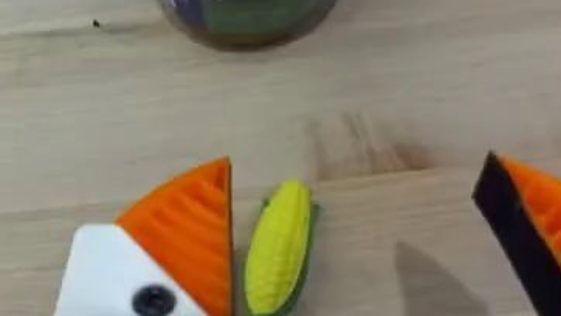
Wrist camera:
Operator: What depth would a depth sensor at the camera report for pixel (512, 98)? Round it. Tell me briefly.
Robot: Its depth is about 31 cm.
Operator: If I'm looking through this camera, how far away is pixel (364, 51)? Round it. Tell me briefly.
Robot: It's 31 cm away.
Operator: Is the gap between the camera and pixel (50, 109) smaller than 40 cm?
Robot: yes
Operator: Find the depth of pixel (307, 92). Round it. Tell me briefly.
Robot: Roughly 30 cm.
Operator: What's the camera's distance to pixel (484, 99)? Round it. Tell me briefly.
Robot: It's 31 cm away.
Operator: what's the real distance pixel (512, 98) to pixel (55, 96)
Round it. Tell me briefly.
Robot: 24 cm
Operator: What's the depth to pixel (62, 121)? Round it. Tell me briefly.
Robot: About 29 cm from the camera.
